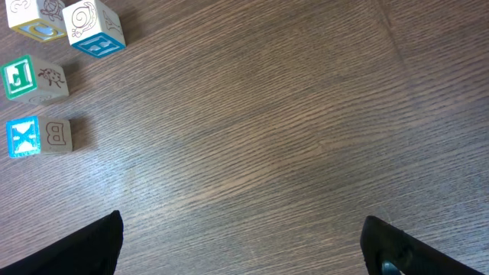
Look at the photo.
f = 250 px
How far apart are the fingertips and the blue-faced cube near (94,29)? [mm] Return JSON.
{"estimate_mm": 188}
